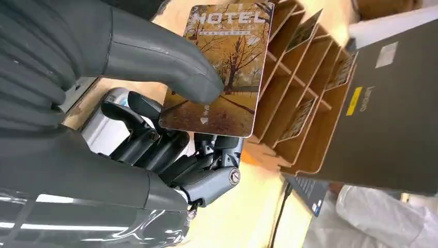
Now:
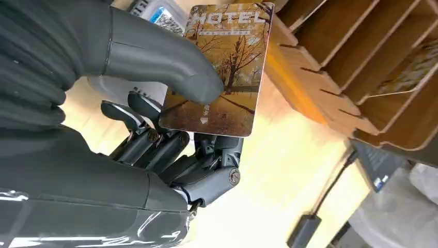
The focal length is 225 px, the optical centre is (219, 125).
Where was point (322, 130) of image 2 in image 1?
[259, 171]
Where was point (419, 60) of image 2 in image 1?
[299, 115]
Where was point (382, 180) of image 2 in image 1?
[317, 205]
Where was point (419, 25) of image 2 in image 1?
[296, 93]
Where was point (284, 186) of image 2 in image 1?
[239, 226]
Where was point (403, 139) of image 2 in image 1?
[308, 167]
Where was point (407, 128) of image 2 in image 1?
[308, 159]
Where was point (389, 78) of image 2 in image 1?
[287, 128]
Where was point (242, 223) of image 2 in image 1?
out of view
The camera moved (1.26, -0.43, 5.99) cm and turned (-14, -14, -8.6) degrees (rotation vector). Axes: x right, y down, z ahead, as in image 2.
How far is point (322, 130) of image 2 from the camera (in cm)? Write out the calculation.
Same point in image 1: (259, 171)
Lens distortion: small
With the camera's turn undone = (259, 171) rotated by (14, 14, 8.6) degrees = (314, 127)
Shift in x = 314 - 322 = -8 px, too small to triangulate
Estimated depth ≈ 35.8 cm
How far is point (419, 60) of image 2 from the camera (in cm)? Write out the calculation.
Same point in image 1: (299, 115)
Lens distortion: small
With the camera's turn undone = (299, 115) rotated by (14, 14, 8.6) degrees = (378, 72)
Shift in x = 378 - 419 = -41 px
Pixels from centre = 378 - 219 = 159 px
Depth = (focal length * move right - pixels from centre * move ahead) / shift = (225 * 1.26 - 159 * 5.99) / (-41) = (283.5 - 952.41) / (-41) = -668.91 / (-41) = 16.3 cm
